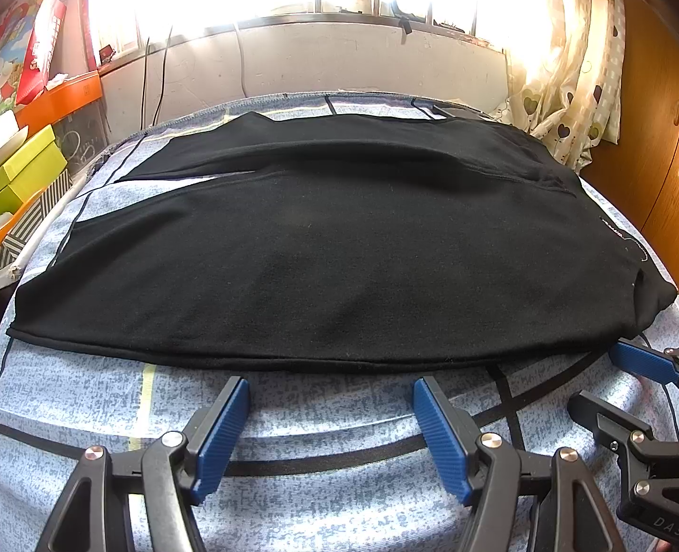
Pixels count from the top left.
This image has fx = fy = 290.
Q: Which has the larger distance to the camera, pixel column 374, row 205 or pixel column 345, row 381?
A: Pixel column 374, row 205.
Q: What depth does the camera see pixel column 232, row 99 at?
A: Approximately 0.567 metres.
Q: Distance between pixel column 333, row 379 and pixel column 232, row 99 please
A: Approximately 0.696 metres.
